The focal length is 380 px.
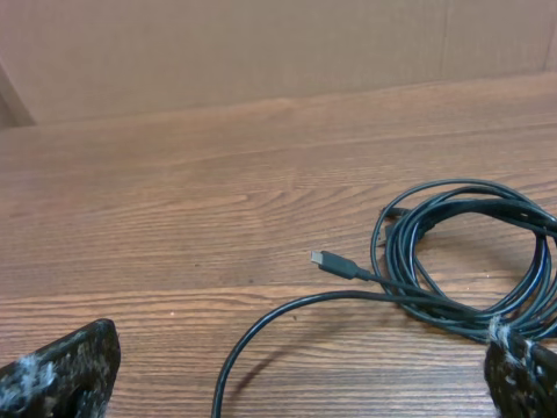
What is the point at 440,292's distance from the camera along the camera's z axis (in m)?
0.254

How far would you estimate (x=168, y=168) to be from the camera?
469mm

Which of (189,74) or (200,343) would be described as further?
(189,74)

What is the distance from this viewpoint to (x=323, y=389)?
0.726ft

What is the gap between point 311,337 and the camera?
250 mm

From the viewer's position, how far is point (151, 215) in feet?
1.299

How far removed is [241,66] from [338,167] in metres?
0.263

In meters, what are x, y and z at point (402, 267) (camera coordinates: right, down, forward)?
(0.087, 0.041, 0.258)

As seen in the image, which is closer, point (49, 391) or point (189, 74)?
point (49, 391)

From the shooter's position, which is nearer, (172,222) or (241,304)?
(241,304)

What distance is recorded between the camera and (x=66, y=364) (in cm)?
7.8

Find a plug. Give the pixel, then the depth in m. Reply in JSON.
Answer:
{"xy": [324, 260], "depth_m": 0.224}

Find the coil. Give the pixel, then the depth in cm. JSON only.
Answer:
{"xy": [492, 261], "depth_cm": 26.9}

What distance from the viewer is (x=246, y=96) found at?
598 mm

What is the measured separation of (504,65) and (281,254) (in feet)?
1.494

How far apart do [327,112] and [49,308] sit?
38.9cm

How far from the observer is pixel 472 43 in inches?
20.04

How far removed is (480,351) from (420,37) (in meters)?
0.447

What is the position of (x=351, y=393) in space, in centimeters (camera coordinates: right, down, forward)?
(4.2, 10.7, 21.6)
